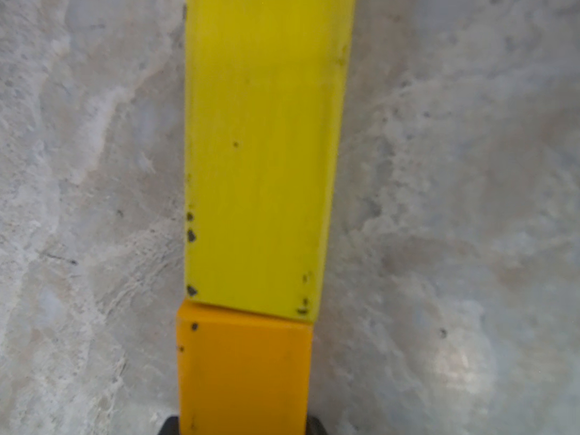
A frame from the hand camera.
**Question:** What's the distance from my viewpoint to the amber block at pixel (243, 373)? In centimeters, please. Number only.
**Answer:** 7.4

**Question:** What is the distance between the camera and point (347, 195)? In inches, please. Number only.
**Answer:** 3.2

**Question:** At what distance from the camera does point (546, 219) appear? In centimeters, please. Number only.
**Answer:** 7.8

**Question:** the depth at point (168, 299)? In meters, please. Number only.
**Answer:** 0.092

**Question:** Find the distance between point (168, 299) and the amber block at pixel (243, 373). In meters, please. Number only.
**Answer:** 0.031

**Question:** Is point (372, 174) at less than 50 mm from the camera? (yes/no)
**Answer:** no

